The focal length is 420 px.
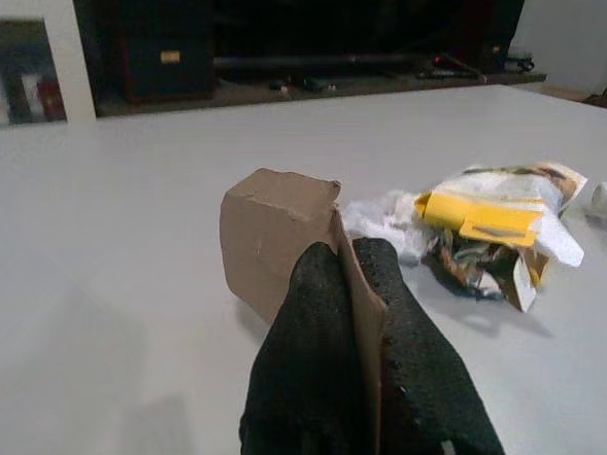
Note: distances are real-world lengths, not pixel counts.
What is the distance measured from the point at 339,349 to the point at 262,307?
9.7 cm

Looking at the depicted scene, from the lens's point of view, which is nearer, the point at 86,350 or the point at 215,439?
the point at 215,439

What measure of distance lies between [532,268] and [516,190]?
0.059 m

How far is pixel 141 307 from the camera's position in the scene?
0.823 ft

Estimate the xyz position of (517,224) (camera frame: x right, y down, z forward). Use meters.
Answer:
(0.136, -0.001, 0.266)

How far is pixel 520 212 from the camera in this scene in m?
0.273

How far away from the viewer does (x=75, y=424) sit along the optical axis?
0.182m

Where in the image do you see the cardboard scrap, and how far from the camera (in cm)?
(276,236), 13.1 cm

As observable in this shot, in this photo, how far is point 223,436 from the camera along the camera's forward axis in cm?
18.1

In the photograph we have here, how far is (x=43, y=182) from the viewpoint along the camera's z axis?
401mm

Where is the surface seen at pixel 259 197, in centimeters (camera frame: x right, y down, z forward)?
(-1.5, -1.0, 13.8)

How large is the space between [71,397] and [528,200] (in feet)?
0.962

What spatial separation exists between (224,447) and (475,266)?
0.196 meters

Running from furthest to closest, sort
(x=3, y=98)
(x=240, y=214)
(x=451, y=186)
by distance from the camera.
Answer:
(x=3, y=98)
(x=451, y=186)
(x=240, y=214)

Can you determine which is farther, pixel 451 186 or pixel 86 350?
pixel 451 186

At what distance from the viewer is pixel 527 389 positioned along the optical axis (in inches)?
8.40

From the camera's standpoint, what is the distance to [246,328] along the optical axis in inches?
9.41

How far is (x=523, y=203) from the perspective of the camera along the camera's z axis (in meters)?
0.282
